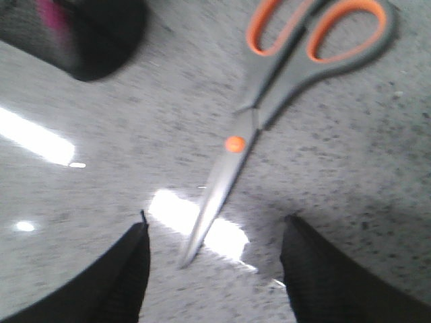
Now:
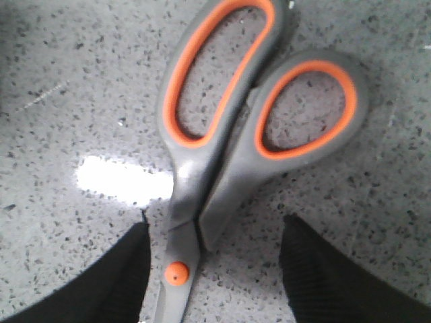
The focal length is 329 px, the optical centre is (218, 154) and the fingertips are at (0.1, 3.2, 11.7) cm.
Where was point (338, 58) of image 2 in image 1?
out of view
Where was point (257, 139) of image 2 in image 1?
[309, 49]
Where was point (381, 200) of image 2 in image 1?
[401, 103]
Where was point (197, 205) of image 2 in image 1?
[257, 95]
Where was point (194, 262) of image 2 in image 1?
[248, 138]
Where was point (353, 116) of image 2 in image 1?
[381, 31]
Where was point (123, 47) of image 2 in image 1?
out of view
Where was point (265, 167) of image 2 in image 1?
[312, 68]
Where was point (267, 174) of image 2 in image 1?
[313, 73]
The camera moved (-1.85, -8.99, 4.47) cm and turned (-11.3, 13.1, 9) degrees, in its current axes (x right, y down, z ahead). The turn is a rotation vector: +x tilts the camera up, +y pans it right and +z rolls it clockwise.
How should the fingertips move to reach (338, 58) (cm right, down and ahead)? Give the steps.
In image 1: out of view, so can't triangulate
Estimated depth ≈ 11.9 cm
Right of the camera = (x − centre x) × depth / focal length = (338 − 218) × 11.9 / 329 = 4.3 cm
Down from the camera = (y − centre y) × depth / focal length = (58 − 154) × 11.9 / 329 = -3.5 cm
Offset = (right, down, depth) − fingertips = (4.3, -3.5, 11.9) − (0.1, 3.2, 11.7) = (4.2, -6.7, 0.2) cm
Between the fingers? no
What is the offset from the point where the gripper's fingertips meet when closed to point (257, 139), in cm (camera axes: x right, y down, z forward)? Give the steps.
In image 1: (309, 49)
Lens distortion: small
Without the rotation = (309, 49) rotated by (11.3, -13.1, -9) degrees = (213, -32)
Disparity in y = -32 − 139 = -171 px
Pixels from centre = -32 − 154 = -186 px
Depth = (focal length × move down − pixels from centre × move ahead) / disparity = (329 × (-8.99) − (-186) × 4.47) / (-171) = (-2957.71 − (-831.42)) / (-171) = -2126.29 / (-171) = 12.4 cm
Right of the camera = (x − centre x) × depth / focal length = (257 − 218) × 12.4 / 329 = 1.5 cm
Down from the camera = (y − centre y) × depth / focal length = (139 − 154) × 12.4 / 329 = -0.6 cm
Offset = (right, down, depth) − fingertips = (1.5, -0.6, 12.4) − (0.1, 3.2, 11.7) = (1.4, -3.8, 0.7) cm
Between the fingers? no
